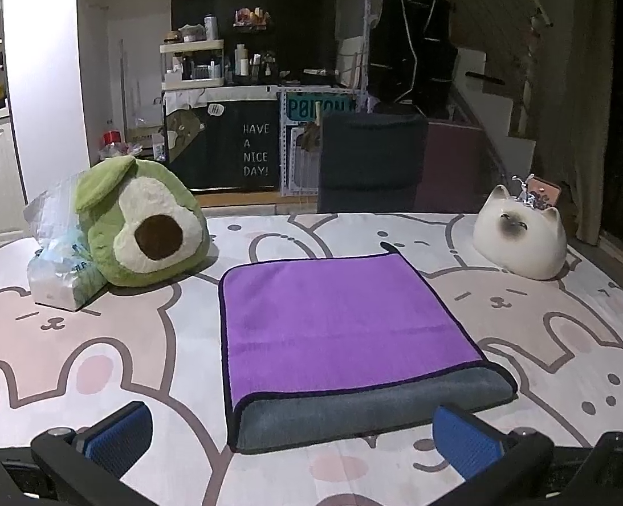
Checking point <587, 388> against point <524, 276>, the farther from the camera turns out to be point <524, 276>.
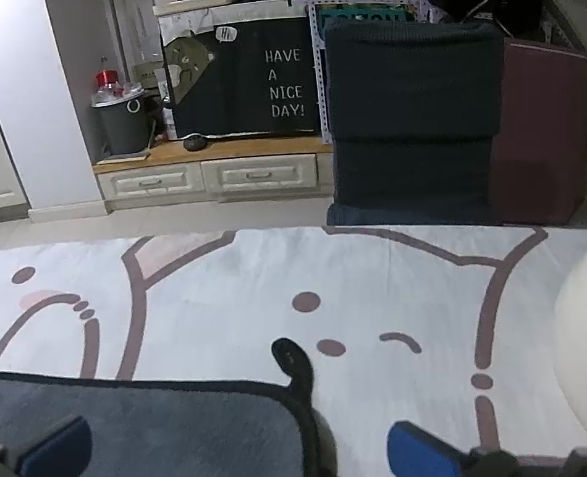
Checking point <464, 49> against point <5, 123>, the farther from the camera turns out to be point <5, 123>.
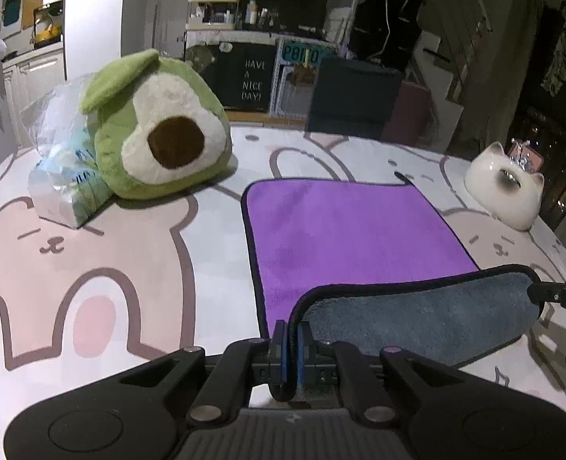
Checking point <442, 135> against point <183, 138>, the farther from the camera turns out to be point <442, 135>.
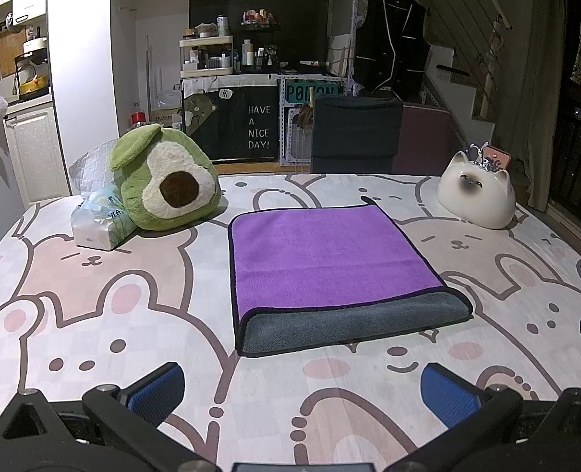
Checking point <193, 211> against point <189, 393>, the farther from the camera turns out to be point <193, 211>.
